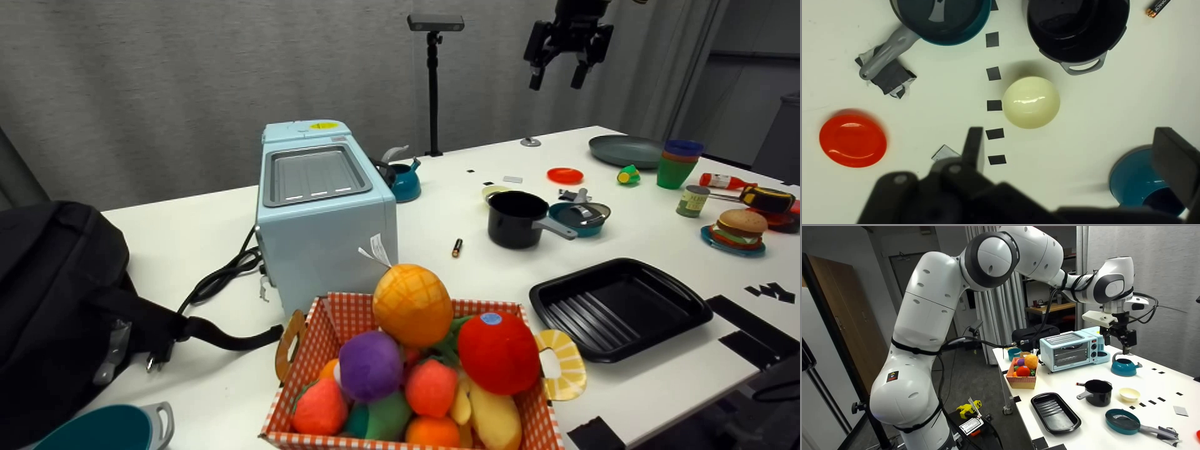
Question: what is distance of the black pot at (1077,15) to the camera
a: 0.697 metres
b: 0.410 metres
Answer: b: 0.410 metres

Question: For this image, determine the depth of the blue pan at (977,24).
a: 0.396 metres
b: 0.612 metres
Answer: a: 0.396 metres

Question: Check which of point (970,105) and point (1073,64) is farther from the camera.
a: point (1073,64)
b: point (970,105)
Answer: b: point (970,105)

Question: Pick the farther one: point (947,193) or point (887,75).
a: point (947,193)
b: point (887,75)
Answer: b: point (887,75)

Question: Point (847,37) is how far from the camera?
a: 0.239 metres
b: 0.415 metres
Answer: b: 0.415 metres

